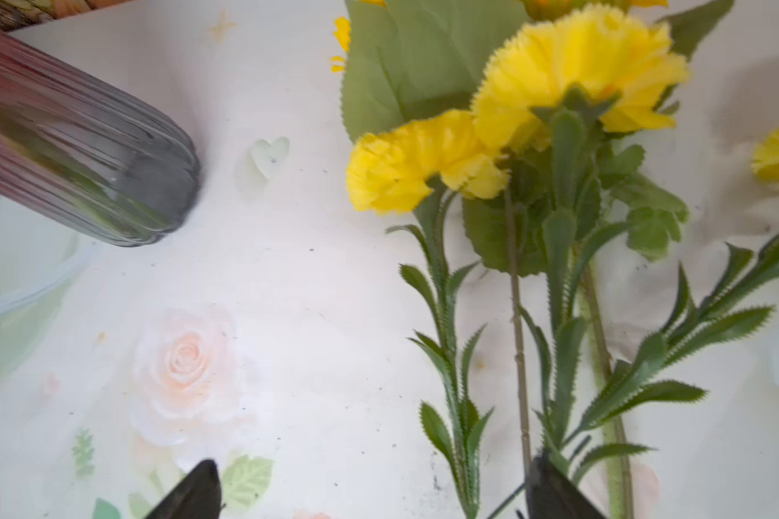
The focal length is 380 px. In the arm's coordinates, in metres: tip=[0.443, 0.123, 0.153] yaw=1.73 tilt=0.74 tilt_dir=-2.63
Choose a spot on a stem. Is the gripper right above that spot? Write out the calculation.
Stem: at (512, 226)
Going straight down, the gripper lands at: (437, 409)
Gap right in the picture: about 0.042 m
Gap up in the picture: about 0.084 m
Picture right, in the arm's axes = (cos(yaw), sin(yaw)) = (cos(1.73), sin(1.73)) = (-0.159, 0.987)
Picture up, in the arm's axes = (-sin(yaw), cos(yaw)) = (-0.987, -0.159)
Move = gap right * picture right + gap up * picture up = 0.042 * (-0.159, 0.987) + 0.084 * (-0.987, -0.159) = (-0.090, 0.028) m
New position = tip + move = (0.443, 0.123) + (-0.090, 0.028) = (0.353, 0.151) m
Length of the move = sqrt((-0.090)^2 + 0.028^2) = 0.094 m
Lined up (within 0.02 m)? 0.094 >= 0.02, so no
